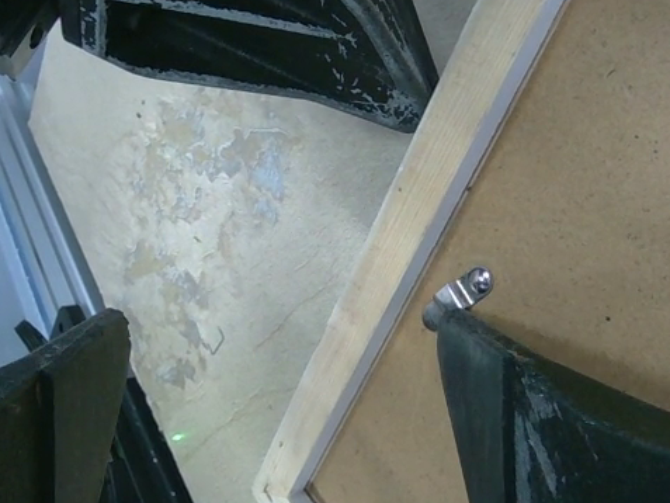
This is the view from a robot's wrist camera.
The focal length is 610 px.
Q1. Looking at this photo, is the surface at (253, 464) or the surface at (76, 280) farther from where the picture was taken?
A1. surface at (76, 280)

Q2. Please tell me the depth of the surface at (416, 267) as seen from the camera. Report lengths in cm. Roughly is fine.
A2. 16

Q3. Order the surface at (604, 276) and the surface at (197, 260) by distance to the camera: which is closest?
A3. surface at (604, 276)

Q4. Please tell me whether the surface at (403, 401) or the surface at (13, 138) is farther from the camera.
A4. surface at (13, 138)

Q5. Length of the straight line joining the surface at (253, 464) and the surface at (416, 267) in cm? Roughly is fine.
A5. 13

